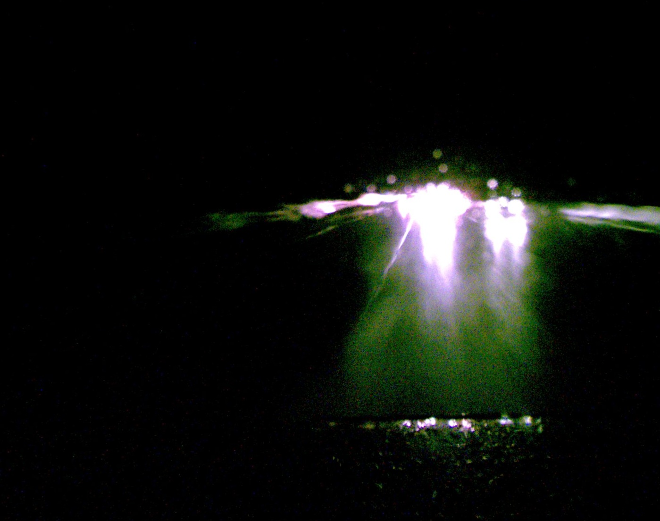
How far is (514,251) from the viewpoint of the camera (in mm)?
11446

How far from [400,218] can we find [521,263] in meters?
20.8

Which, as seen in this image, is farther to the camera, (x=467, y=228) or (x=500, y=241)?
(x=467, y=228)

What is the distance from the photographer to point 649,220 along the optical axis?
13629 millimetres

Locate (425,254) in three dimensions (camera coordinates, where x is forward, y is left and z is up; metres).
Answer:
(11.80, -2.64, 0.13)

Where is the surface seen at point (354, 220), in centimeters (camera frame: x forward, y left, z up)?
(2900, -158, 264)

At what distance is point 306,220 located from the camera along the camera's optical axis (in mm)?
29744

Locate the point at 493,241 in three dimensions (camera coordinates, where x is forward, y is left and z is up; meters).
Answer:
(13.77, -5.42, 0.57)

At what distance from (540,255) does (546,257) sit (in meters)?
0.29

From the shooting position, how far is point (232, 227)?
1923cm

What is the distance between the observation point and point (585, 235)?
13649 mm

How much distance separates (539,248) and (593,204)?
10.3 metres

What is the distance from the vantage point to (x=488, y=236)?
1517 cm

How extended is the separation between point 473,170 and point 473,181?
14 cm

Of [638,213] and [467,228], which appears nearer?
[638,213]

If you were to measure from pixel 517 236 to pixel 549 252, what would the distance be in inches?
171

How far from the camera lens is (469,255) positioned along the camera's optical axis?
36.1 ft

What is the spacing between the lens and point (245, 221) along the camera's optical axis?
20402 mm

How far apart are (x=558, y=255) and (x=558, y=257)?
373 mm

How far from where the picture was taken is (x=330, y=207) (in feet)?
122
